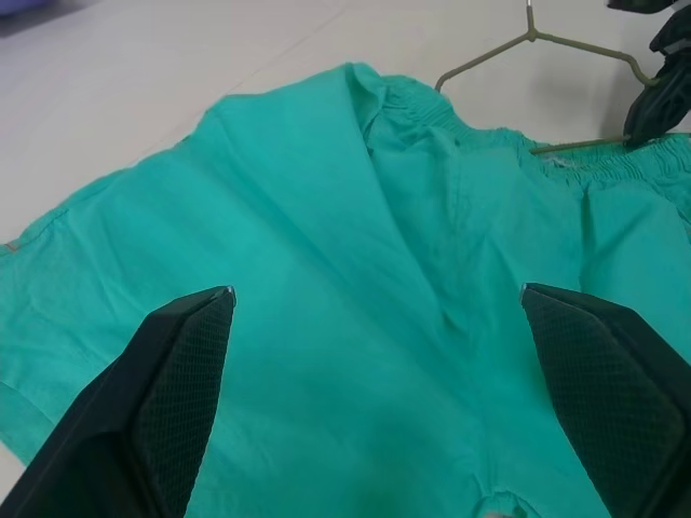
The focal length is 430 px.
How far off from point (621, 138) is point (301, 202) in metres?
0.247

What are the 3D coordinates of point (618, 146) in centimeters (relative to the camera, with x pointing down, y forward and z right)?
(-8.4, 30.7, 19.9)

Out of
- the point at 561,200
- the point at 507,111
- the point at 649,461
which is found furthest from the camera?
the point at 507,111

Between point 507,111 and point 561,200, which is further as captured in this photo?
point 507,111

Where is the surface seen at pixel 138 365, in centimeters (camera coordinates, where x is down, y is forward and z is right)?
(1.6, 6.5, -3.2)

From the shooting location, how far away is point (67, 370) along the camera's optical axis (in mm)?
197

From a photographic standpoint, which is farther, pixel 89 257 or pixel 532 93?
pixel 532 93

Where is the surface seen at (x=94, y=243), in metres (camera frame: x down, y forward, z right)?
(-0.009, 0.223, -0.132)

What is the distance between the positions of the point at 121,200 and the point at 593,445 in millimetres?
255

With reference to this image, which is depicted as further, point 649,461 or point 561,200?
point 561,200

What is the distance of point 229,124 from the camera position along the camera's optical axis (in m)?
0.289

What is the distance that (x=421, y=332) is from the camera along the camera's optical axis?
188 mm

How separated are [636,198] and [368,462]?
220 millimetres

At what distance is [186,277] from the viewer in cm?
22.0

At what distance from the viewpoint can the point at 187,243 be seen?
23.0 centimetres

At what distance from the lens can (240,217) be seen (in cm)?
23.9

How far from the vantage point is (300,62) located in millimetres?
384

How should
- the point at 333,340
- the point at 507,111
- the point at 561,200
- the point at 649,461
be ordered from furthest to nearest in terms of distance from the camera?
the point at 507,111
the point at 561,200
the point at 333,340
the point at 649,461

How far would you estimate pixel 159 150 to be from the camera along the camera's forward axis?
296 millimetres

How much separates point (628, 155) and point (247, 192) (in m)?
0.261

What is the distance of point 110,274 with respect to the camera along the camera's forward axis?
21.6 centimetres

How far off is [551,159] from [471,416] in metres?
0.215

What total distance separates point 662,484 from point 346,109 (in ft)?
0.861
